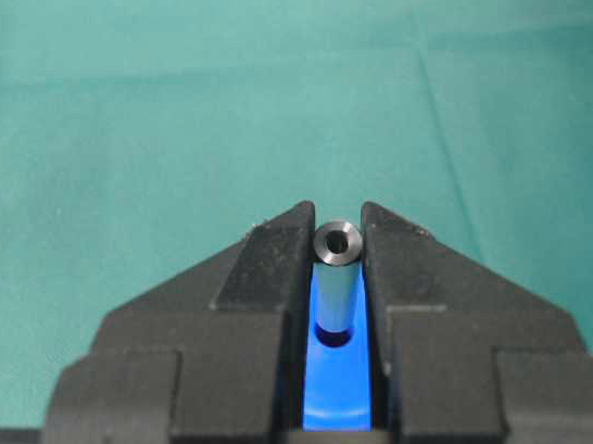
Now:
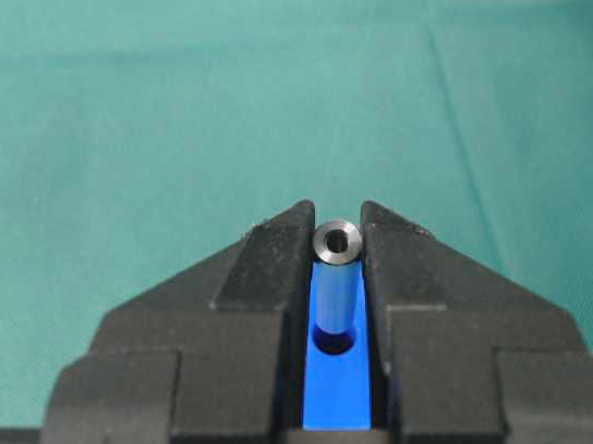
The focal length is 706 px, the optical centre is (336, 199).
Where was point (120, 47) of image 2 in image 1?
[134, 71]
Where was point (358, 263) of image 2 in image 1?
moved
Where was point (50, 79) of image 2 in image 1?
[70, 100]
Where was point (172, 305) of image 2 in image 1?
on the gripper
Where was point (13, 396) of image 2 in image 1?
[38, 389]
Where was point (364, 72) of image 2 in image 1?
[360, 94]
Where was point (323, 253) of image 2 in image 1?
moved
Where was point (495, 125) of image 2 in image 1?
[481, 142]
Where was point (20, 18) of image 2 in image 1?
[41, 44]
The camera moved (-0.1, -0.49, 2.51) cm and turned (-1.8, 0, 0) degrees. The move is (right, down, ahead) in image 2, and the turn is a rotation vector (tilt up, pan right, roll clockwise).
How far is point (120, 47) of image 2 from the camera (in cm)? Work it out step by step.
Match in image 1: (134, 71)
Lens distortion: small
With the camera's turn undone = (134, 71) rotated by (1.8, 0, 0) degrees = (133, 48)
Shift in x = 133 - 120 = 13 px
Pixels from centre = 133 - 336 = -203 px
Depth = (focal length · move right - pixels from centre · move ahead) / shift = (706 · (-0.1) - (-203) · 2.51) / 13 = (-70.6 - (-509.53)) / 13 = 438.93 / 13 = 33.8 cm
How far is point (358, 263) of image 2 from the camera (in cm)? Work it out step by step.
Match in image 1: it moved, so can't triangulate
Depth ≈ 14.3 cm
